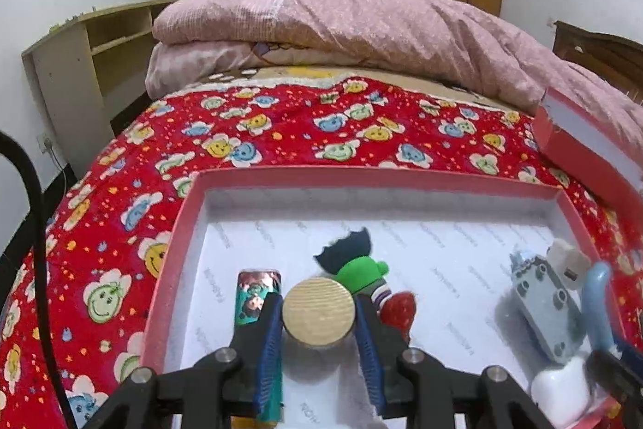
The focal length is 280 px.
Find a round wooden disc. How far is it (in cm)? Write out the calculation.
Position in the image: (318, 310)
Endpoints: (318, 277), (318, 346)
Size in the image = 346 - 277 = 69 px
True size ~ 2.9 cm
Depth = focal length * true size / size in the image = 280 * 2.9 / 69 = 11.8 cm
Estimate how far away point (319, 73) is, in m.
0.480
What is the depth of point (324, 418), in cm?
10.8
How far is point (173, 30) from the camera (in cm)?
46.1
